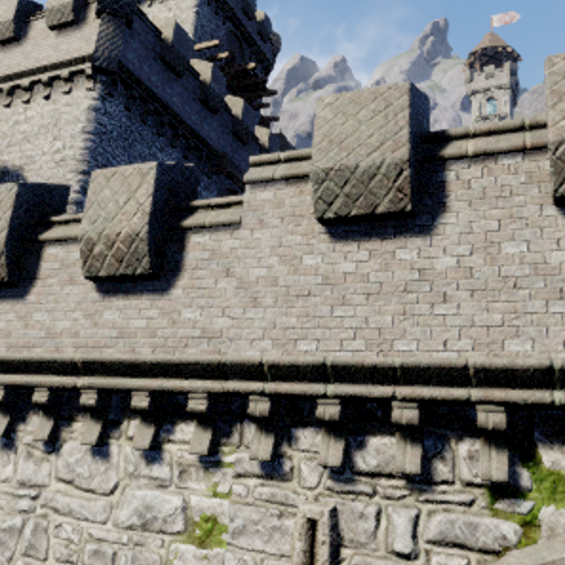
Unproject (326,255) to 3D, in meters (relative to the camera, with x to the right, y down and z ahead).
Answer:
(0.60, -0.39, 8.41)

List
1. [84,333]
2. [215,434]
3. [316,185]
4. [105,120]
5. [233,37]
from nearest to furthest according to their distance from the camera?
[316,185] < [215,434] < [84,333] < [105,120] < [233,37]

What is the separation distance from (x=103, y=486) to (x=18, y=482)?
1768 mm

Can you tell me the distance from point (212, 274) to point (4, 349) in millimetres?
4118

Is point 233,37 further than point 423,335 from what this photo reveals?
Yes

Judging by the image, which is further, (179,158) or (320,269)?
(179,158)

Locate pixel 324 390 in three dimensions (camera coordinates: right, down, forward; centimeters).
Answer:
(54, 138, 795)

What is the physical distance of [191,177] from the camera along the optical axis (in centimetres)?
1040

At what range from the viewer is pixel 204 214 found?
9.56 meters

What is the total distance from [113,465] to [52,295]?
3022 millimetres

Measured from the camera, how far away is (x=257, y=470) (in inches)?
334

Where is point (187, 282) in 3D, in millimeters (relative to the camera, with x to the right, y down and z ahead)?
(-1452, -23, 9286)

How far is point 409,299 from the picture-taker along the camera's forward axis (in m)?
7.75

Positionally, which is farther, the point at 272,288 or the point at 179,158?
the point at 179,158

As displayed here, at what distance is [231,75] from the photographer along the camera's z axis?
3989cm

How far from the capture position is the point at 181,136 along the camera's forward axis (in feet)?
84.8

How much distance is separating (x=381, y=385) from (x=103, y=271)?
187 inches

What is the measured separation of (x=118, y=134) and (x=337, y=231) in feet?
52.8

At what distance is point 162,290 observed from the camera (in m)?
9.44

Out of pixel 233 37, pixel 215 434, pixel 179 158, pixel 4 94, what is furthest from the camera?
pixel 233 37

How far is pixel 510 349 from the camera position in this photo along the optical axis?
7.10 m

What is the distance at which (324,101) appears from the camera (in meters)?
8.51

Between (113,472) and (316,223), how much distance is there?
493 cm
